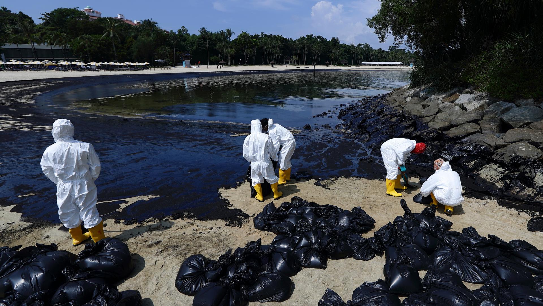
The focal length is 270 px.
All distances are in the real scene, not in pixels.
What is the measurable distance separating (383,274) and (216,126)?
10841 millimetres

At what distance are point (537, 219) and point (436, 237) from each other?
7.77 feet

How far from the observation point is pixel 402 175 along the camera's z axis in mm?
6676

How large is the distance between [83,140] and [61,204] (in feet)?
25.1

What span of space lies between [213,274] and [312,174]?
474 centimetres

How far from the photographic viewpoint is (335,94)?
26.8 meters

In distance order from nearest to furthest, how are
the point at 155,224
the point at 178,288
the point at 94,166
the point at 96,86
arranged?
1. the point at 178,288
2. the point at 94,166
3. the point at 155,224
4. the point at 96,86

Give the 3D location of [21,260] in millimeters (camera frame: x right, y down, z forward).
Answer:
(-3079, 1323, 3383)

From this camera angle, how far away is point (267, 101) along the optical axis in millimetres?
21891

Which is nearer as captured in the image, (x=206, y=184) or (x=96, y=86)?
(x=206, y=184)

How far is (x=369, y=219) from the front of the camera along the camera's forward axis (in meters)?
4.75

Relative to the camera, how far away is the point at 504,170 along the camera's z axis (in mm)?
6828

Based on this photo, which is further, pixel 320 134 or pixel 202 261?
pixel 320 134

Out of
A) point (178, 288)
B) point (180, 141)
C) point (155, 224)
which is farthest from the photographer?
point (180, 141)

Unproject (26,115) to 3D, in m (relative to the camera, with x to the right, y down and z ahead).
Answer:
(-13.06, -2.00, 14.65)

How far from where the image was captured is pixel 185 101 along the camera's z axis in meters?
21.2

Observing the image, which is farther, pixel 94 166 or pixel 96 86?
pixel 96 86

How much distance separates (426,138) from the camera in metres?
9.70

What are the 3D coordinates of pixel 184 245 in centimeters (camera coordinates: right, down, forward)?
(-138, 146, 437)

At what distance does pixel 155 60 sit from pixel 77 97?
152 feet

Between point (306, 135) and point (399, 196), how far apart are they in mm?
6139

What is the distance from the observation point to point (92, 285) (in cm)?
311

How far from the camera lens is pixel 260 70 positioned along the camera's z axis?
66062 millimetres
